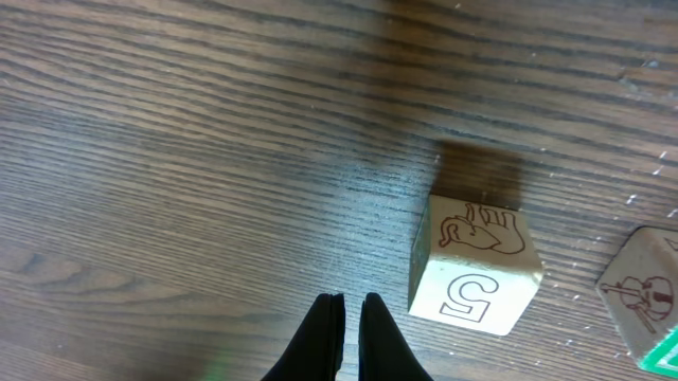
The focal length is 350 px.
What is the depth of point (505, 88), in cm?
9.4
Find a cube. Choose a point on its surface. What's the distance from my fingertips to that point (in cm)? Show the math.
Where the fingertips would meet: at (336, 313), depth ~ 9.5 cm
Cube: at (477, 270), depth ~ 9.1 cm
Forward = object depth - fingertip depth = 9.1 - 9.5 = -0.4 cm
Right of the fingertips ~ 3.7 cm
Down from the fingertips ~ -1.3 cm
Straight-line distance = sqrt(forward**2 + right**2 + down**2) = sqrt((-0.4)**2 + 3.7**2 + (-1.3)**2) = 3.9 cm
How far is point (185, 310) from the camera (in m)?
0.19
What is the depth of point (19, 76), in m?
0.13
